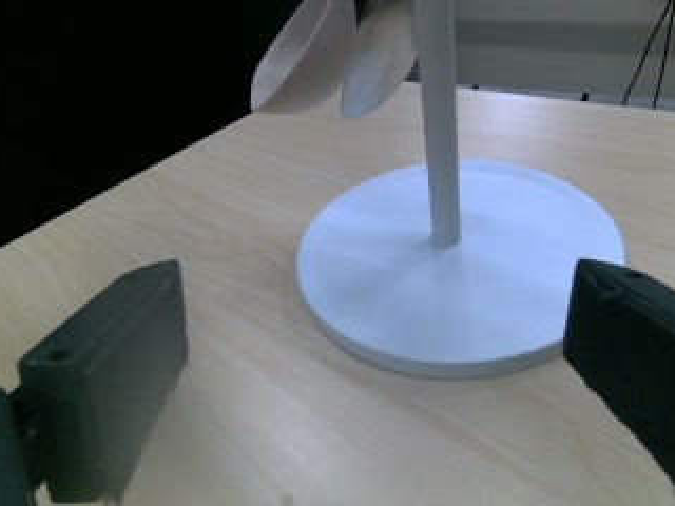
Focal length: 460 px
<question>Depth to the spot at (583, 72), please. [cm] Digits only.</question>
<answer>133.5</answer>
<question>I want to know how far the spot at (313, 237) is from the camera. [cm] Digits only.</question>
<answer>33.8</answer>
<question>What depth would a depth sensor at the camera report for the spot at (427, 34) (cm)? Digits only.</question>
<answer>22.5</answer>
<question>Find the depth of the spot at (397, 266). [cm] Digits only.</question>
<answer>29.8</answer>
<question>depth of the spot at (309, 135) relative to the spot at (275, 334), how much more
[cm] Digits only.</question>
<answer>22.8</answer>
